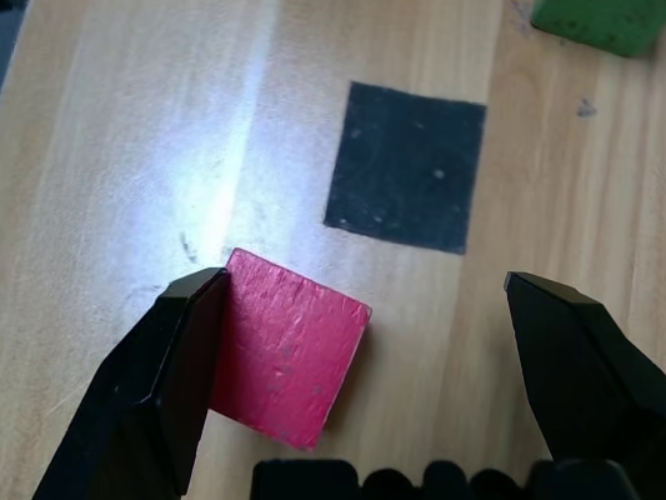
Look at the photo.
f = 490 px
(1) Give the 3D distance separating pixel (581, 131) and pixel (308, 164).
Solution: 9.6 cm
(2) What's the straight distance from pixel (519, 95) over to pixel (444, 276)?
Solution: 7.1 cm
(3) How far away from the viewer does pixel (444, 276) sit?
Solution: 16.4 cm
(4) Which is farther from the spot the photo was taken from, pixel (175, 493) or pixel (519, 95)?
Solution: pixel (519, 95)
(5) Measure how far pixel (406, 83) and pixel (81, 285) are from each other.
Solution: 13.2 cm
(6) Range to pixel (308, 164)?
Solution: 17.2 cm
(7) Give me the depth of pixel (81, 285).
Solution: 16.3 cm
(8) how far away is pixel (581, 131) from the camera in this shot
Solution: 17.4 cm
